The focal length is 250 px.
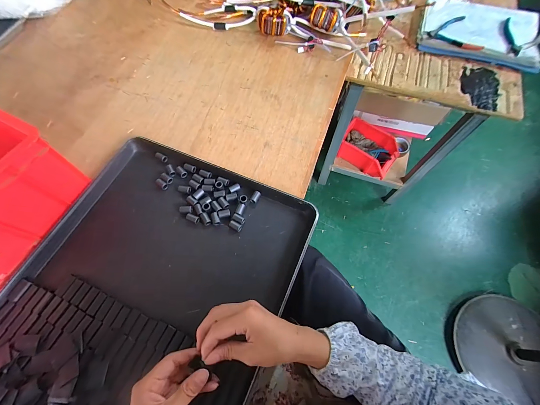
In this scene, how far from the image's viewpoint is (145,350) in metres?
0.347

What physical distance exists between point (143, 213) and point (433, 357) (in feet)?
4.111

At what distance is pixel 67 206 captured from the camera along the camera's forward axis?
434 millimetres

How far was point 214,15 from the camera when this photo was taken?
67.2 centimetres

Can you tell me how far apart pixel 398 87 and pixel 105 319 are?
2.627ft

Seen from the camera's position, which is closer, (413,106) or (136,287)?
(136,287)

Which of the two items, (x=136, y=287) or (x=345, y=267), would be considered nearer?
(x=136, y=287)

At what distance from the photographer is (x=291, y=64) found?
1.986 feet

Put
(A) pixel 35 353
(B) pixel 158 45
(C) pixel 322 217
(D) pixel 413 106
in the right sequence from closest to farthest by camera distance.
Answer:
(A) pixel 35 353 → (B) pixel 158 45 → (D) pixel 413 106 → (C) pixel 322 217

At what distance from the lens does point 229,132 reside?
1.709 ft

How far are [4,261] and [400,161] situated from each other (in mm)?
1249

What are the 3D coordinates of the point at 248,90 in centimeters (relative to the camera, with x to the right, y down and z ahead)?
(-5.1, -26.1, 57.3)

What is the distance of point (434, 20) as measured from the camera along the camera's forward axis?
70.8cm

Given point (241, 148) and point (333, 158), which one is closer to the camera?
point (241, 148)

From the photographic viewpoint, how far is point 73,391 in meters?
0.316

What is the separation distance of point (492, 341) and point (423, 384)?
1.115 m

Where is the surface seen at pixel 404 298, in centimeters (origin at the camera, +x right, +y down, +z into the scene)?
(60.3, 43.0, 110.4)

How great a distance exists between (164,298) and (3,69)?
29.21 inches

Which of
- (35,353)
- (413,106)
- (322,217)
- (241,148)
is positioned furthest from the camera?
(322,217)

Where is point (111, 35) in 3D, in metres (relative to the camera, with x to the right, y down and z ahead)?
(-0.432, -0.452, 0.668)

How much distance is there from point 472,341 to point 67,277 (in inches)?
56.34

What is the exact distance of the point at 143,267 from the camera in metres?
0.406

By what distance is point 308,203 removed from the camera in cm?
42.5
